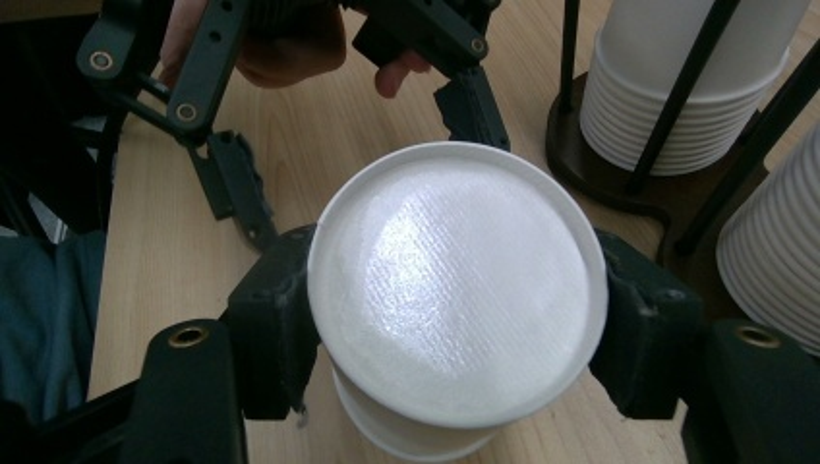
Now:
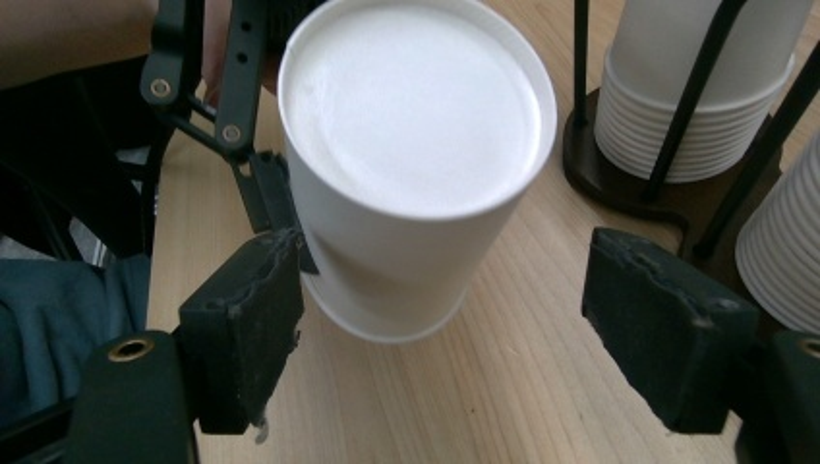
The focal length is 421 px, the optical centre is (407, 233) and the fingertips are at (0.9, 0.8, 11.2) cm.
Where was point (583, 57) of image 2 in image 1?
[571, 40]
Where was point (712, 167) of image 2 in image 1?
[699, 160]
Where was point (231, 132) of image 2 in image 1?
[185, 111]
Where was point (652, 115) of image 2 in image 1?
[641, 104]
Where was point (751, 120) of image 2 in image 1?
[741, 114]
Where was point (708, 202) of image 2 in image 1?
[693, 198]
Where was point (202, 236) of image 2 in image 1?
[162, 215]
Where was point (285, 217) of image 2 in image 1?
[251, 202]
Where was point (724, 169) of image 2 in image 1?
[710, 162]
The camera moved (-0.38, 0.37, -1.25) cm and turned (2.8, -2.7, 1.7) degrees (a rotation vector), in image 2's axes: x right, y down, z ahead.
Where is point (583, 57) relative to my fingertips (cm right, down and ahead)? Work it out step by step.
In image 1: (571, 40)
Lens distortion: small
Corrected for the turn = (571, 40) rotated by (-2.8, 2.7, -1.7) degrees = (585, 56)
Shift in x = 585 - 583 = 2 px, too small to triangulate
Depth by eye: about 21.5 cm
Right of the camera = (x - centre x) * depth / focal length = (583 - 407) * 21.5 / 421 = 9.0 cm
Down from the camera = (y - centre y) * depth / focal length = (57 - 233) * 21.5 / 421 = -9.0 cm
Offset = (right, down, depth) - fingertips = (9.0, -9.0, 21.5) - (0.9, 0.8, 11.2) = (8.1, -9.8, 10.3) cm
Is that point where the fingertips would close? no
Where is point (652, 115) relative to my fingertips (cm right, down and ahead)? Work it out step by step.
In image 1: (641, 104)
Lens distortion: small
Corrected for the turn = (641, 104) rotated by (-2.8, 2.7, -1.7) degrees = (660, 116)
Shift in x = 660 - 652 = 8 px, too small to triangulate
Depth by eye: about 19.0 cm
Right of the camera: about 11.2 cm
Down from the camera: about -5.4 cm
Offset = (right, down, depth) - fingertips = (11.2, -5.4, 19.0) - (0.9, 0.8, 11.2) = (10.3, -6.2, 7.8) cm
Is that point where the fingertips would close? no
